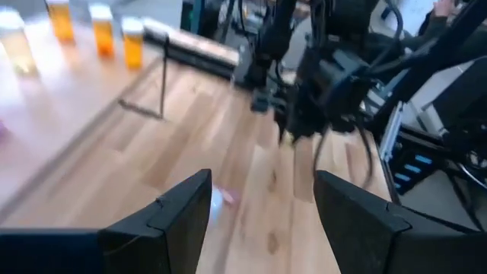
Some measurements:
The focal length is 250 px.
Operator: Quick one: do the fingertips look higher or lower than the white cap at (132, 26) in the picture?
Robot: lower
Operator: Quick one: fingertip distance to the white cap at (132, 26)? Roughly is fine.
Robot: 32 centimeters
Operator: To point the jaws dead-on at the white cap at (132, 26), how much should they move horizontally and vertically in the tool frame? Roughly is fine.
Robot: 16 centimeters left; 9 centimeters up
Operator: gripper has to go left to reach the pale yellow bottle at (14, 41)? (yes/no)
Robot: yes
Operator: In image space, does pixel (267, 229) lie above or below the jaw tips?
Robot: below
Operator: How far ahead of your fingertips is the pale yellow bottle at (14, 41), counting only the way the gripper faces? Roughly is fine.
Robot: 20 centimeters
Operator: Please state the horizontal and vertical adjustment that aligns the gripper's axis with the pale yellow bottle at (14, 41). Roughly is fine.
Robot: 27 centimeters left; 6 centimeters up
